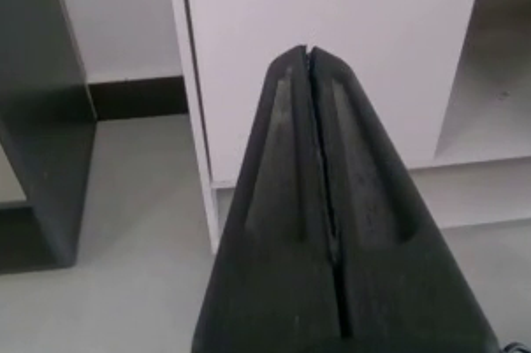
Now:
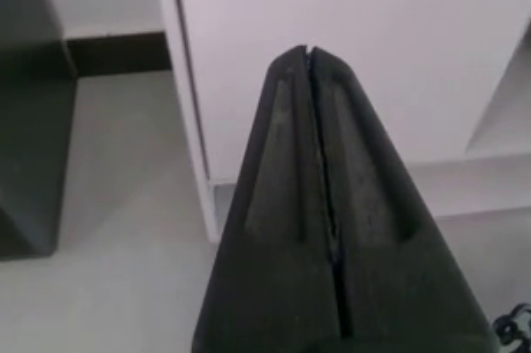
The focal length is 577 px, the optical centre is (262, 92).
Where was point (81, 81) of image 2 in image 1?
[100, 124]
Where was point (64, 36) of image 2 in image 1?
[87, 80]
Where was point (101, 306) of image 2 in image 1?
[115, 312]
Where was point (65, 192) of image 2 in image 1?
[85, 217]
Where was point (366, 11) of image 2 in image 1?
[335, 18]
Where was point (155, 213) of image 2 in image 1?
[165, 233]
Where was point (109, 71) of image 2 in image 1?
[126, 115]
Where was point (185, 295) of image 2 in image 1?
[192, 302]
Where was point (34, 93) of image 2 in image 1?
[62, 122]
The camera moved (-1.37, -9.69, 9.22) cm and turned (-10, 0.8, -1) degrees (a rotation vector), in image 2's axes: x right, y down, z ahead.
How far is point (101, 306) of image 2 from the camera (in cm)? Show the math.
Same point in image 1: (115, 312)
Lens distortion: small
Without the rotation = (115, 312) rotated by (10, -0.8, 1) degrees = (111, 201)
Disparity in y = 201 - 306 = -105 px
Pixels from centre = 201 - 92 = 109 px
Depth = (focal length * move down - pixels from centre * move ahead) / disparity = (577 * (-9.69) - 109 * 9.22) / (-105) = (-5591.13 - 1004.98) / (-105) = -6596.11 / (-105) = 62.8 cm
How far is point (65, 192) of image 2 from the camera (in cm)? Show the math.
Same point in image 1: (85, 217)
Lens distortion: small
Without the rotation = (85, 217) rotated by (10, -0.8, 1) degrees = (79, 112)
Disparity in y = 112 - 192 = -80 px
Pixels from centre = 112 - 92 = 20 px
Depth = (focal length * move down - pixels from centre * move ahead) / disparity = (577 * (-9.69) - 20 * 9.22) / (-80) = (-5591.13 - 184.4) / (-80) = -5775.53 / (-80) = 72.2 cm
